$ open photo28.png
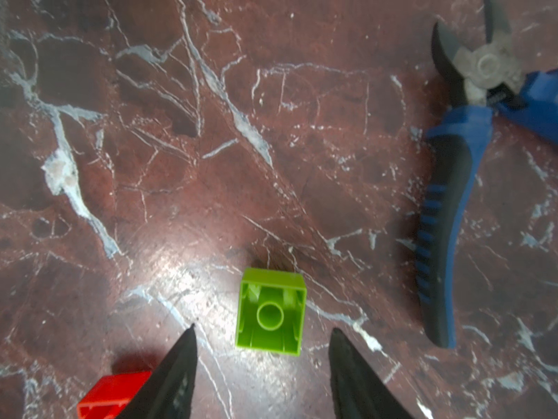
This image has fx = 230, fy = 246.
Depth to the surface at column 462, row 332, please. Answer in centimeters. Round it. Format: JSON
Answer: {"result_cm": 14}
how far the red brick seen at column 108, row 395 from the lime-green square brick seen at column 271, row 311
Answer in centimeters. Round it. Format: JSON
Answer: {"result_cm": 10}
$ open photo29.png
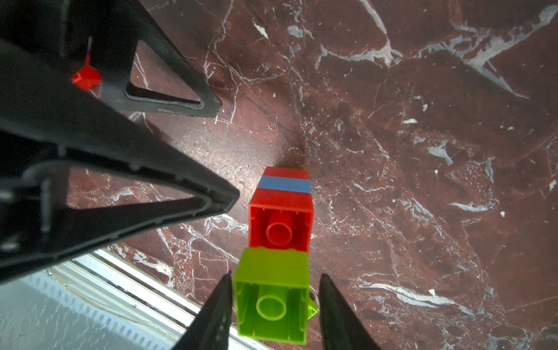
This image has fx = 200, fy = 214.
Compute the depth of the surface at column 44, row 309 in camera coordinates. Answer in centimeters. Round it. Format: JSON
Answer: {"result_cm": 29}
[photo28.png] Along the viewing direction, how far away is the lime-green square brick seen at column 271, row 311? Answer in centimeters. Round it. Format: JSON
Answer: {"result_cm": 12}
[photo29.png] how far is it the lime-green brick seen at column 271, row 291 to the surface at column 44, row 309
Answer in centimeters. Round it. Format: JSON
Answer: {"result_cm": 42}
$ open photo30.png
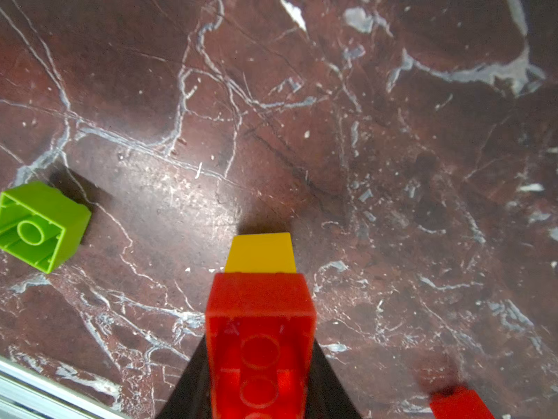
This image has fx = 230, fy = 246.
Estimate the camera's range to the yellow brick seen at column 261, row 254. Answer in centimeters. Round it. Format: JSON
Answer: {"result_cm": 11}
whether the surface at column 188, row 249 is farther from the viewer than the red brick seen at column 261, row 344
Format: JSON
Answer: {"result": true}
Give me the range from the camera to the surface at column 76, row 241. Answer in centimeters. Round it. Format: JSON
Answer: {"result_cm": 12}
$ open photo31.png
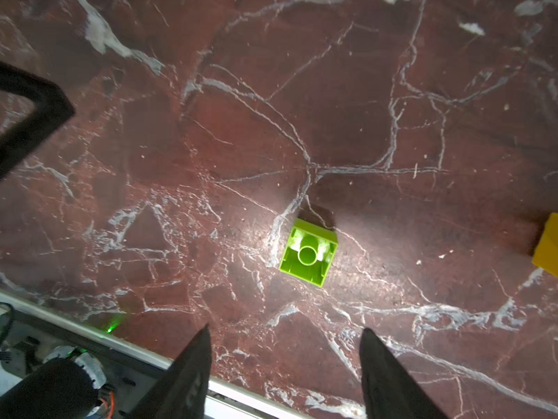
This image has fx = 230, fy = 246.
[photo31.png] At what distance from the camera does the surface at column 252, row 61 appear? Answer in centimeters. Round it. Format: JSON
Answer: {"result_cm": 16}
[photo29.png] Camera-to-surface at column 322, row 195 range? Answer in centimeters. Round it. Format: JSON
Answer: {"result_cm": 20}
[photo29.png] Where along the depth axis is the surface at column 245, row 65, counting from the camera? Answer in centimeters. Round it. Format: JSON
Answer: {"result_cm": 17}
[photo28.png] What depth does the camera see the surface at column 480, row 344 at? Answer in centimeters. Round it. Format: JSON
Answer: {"result_cm": 14}
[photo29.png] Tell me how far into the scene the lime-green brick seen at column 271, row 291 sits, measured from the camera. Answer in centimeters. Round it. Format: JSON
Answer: {"result_cm": 9}
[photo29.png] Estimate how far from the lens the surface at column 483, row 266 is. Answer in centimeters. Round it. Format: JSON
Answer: {"result_cm": 20}
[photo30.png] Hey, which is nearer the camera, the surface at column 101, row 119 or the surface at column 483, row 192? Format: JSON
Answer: {"result": "surface at column 101, row 119"}
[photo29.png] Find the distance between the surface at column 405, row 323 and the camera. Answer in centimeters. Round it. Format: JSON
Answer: {"result_cm": 23}
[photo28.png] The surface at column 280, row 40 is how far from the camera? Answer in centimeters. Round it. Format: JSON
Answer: {"result_cm": 13}
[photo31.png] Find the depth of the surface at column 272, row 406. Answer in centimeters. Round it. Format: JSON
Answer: {"result_cm": 22}
